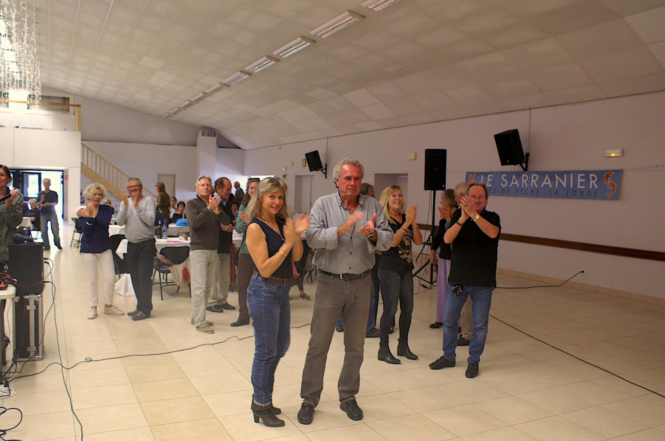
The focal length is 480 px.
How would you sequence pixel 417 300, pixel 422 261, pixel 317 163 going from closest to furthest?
pixel 417 300 < pixel 422 261 < pixel 317 163

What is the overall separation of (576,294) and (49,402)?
23.6ft

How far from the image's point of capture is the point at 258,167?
19.6 metres

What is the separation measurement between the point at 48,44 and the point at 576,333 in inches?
533

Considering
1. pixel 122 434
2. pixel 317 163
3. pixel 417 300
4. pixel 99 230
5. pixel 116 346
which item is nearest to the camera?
pixel 122 434

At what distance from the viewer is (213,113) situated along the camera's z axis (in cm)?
1731

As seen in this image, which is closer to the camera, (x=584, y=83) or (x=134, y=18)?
(x=584, y=83)

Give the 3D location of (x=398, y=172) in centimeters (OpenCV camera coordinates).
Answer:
(164, -120, 1200)

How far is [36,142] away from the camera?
1455cm

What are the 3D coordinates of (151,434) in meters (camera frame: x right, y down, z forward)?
(-1.05, 1.24, 2.78)

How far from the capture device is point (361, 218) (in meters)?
2.79

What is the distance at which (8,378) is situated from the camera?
138 inches

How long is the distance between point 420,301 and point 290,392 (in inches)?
143

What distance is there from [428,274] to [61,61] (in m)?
12.3

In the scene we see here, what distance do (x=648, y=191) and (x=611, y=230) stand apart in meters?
0.81

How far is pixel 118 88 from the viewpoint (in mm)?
16141

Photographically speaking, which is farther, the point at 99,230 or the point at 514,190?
the point at 514,190

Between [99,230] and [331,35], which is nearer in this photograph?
[99,230]

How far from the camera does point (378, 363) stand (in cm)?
416

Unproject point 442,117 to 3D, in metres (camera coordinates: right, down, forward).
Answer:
(2.40, -2.23, 10.44)

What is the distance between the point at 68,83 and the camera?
1688cm

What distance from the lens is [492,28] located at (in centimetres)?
678

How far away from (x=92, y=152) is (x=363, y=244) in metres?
18.1
